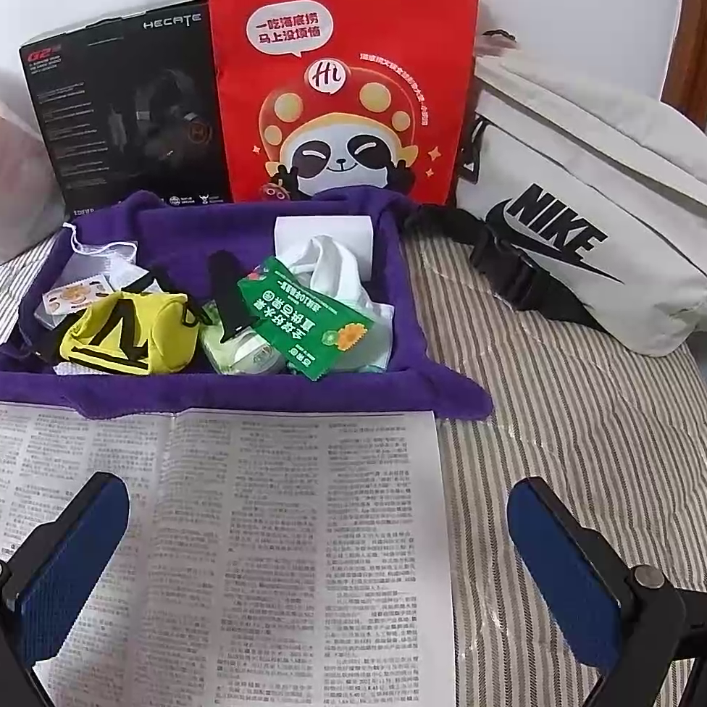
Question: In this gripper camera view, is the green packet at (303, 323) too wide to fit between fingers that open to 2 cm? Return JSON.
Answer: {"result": true}

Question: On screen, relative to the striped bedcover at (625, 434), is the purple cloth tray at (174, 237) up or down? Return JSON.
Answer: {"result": "up"}

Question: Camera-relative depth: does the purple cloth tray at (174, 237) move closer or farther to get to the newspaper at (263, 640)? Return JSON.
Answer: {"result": "closer"}

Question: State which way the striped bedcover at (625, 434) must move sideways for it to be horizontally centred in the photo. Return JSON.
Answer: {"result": "left"}

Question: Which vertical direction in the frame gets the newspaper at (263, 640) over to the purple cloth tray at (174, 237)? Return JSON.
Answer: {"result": "up"}

